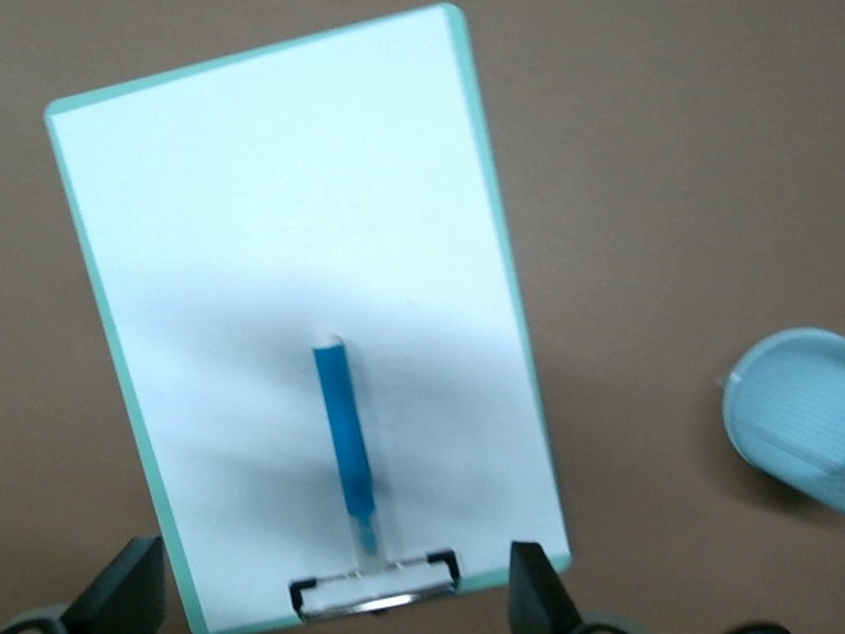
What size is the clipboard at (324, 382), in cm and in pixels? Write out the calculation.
Physical size ≈ 30.6 cm
Opposite edges: (251, 52), (375, 610)
Size in pixels = sqrt((375 - 251)^2 + (610 - 52)^2) = 572 px
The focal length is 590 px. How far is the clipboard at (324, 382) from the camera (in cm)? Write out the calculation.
Distance from the camera = focal length * physical size / size in pixels = 590 * 30.6 / 572 = 31.6 cm
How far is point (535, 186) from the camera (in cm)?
30.6
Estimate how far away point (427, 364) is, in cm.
31.7
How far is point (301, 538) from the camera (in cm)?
33.1
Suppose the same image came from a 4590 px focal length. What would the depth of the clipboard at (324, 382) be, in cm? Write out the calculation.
Distance from the camera = focal length * physical size / size in pixels = 4590 * 30.6 / 572 = 245.5 cm
